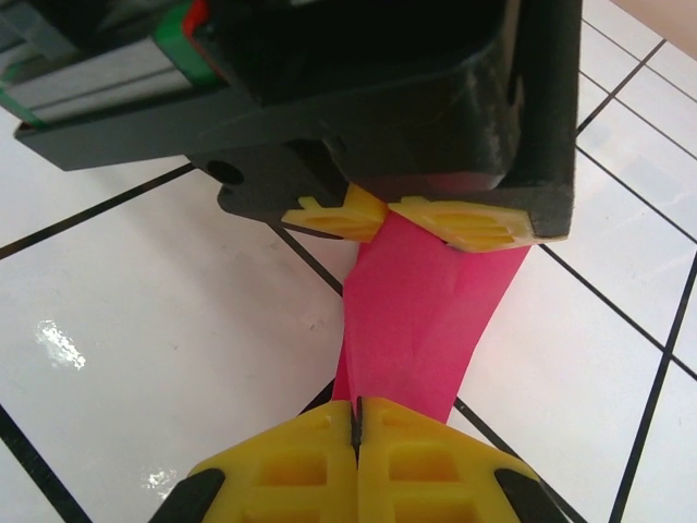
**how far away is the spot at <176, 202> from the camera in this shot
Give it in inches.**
6.3 inches.

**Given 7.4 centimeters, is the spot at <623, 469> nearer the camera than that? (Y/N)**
N.

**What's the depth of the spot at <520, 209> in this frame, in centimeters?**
6.5 centimeters.

